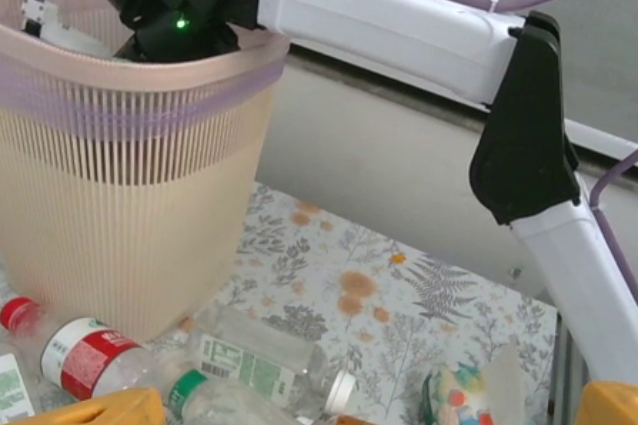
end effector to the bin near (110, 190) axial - 0.33 m
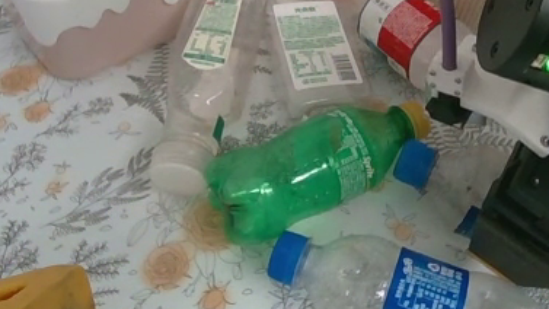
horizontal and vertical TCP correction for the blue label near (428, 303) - right 0.05 m / down 0.17 m
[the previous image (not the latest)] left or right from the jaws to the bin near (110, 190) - left
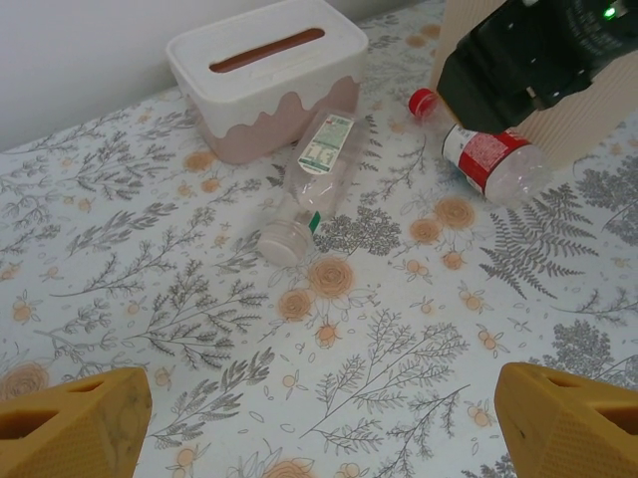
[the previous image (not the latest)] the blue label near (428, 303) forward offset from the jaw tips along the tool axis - 0.16 m
